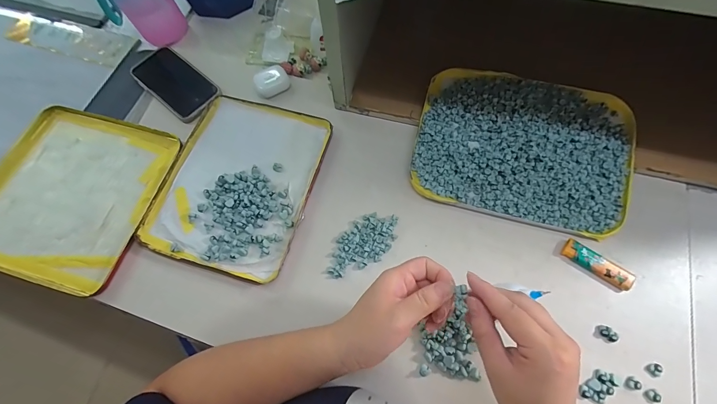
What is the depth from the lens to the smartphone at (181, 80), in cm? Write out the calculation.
Edges: (145, 57), (204, 107)
Actual size across the view ≈ 12.3 cm
Apparent size = √((204 - 145)² + (107 - 57)²) = 77 px
Focal length ≈ 320 px
Distance = focal length · actual size / apparent size = 320 · 12.3 / 77 = 51.1 cm
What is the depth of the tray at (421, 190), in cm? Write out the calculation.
Edges: (417, 121), (633, 174)
Actual size across the view ≈ 29.8 cm
Apparent size = √((633 - 417)² + (174 - 121)²) = 222 px
Distance = focal length · actual size / apparent size = 320 · 29.8 / 222 = 43.0 cm
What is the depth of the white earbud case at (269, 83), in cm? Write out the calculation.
Edges: (255, 90), (288, 75)
Actual size across the view ≈ 5.7 cm
Apparent size = √((288 - 255)² + (90 - 75)²) = 36 px
Distance = focal length · actual size / apparent size = 320 · 5.7 / 36 = 50.7 cm
